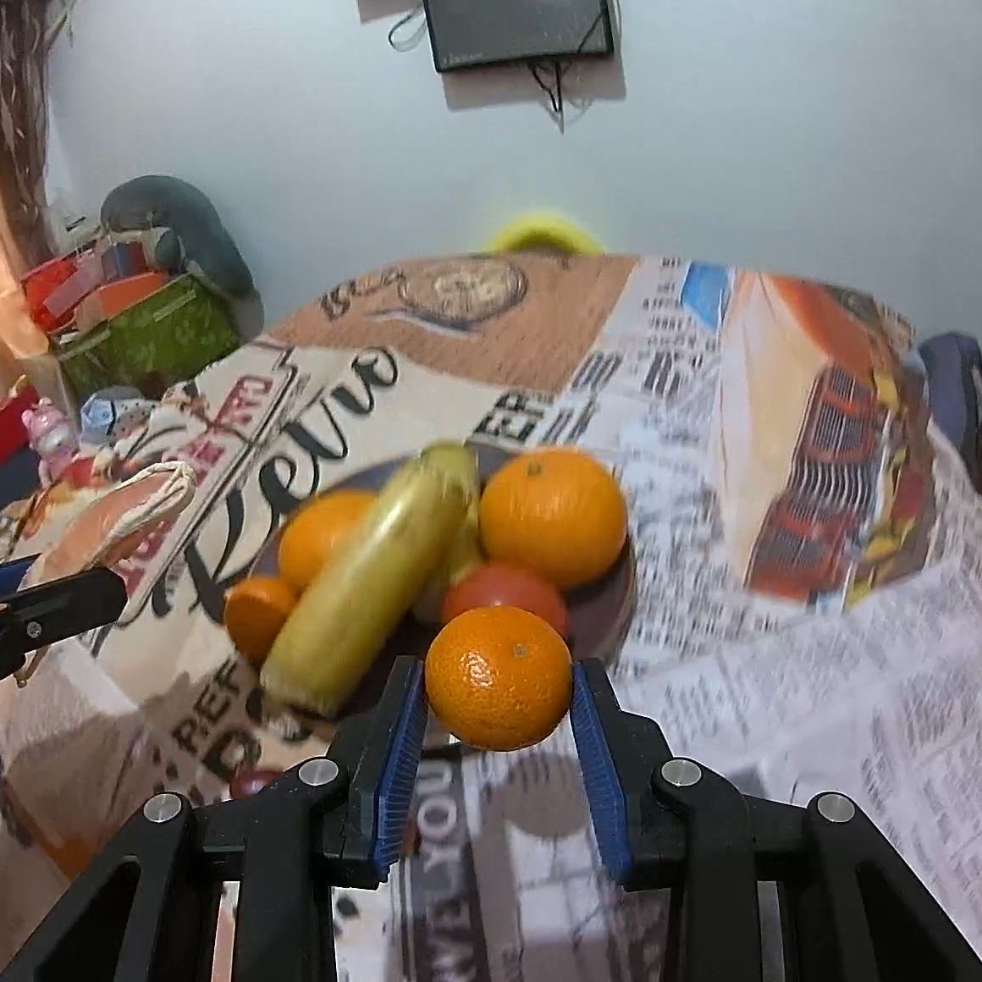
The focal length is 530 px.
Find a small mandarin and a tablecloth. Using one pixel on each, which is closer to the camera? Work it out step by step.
Small mandarin: pixel (499, 676), depth: about 10.6 cm
Tablecloth: pixel (804, 580), depth: about 22.5 cm
Compare the depths: 10.6 < 22.5
Answer: small mandarin
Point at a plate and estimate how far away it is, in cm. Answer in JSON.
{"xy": [615, 614], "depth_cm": 21.2}
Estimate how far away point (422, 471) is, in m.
0.201
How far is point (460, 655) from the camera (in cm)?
11.0
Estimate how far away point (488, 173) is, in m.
1.014
